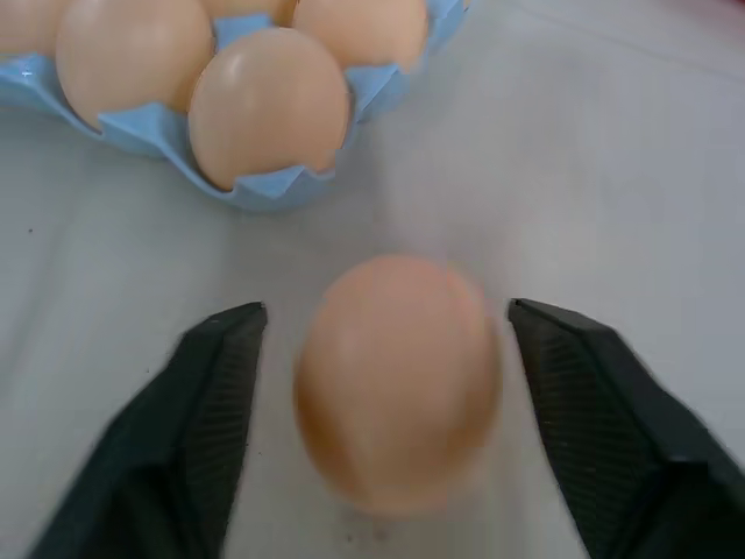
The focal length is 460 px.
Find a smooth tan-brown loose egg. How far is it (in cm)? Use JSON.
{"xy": [397, 379], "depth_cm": 7.9}
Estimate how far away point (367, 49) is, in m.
0.13
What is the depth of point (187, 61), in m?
0.13
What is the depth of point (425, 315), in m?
0.08
